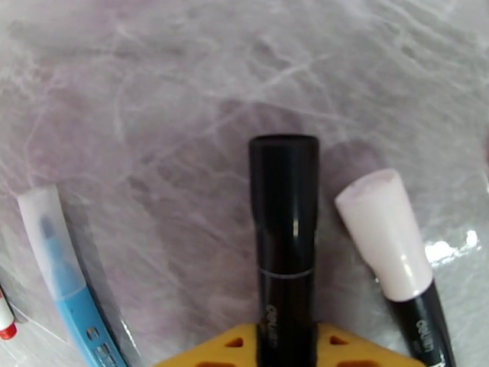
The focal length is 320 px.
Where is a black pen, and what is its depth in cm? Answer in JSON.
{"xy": [284, 160], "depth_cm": 6.7}
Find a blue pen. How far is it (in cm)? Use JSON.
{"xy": [40, 206], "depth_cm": 7.6}
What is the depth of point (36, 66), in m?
0.075
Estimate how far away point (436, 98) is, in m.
0.077
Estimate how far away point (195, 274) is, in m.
0.089
